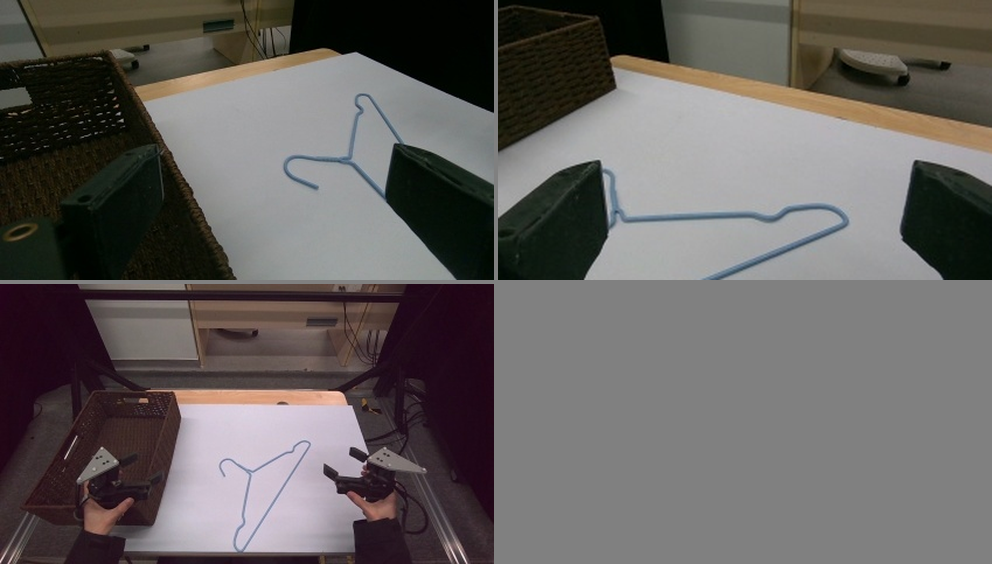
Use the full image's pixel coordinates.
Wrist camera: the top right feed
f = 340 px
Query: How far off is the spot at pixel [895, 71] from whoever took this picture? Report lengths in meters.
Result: 1.78 m from the camera.
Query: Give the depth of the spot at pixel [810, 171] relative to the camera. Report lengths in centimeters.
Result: Looks like 37 cm.
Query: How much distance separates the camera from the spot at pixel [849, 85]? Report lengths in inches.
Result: That's 72 in.
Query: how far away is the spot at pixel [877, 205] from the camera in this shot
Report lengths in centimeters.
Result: Maybe 32 cm.
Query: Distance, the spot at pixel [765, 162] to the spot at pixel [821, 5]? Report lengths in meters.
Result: ~1.23 m
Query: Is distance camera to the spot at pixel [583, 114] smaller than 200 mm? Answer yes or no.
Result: no
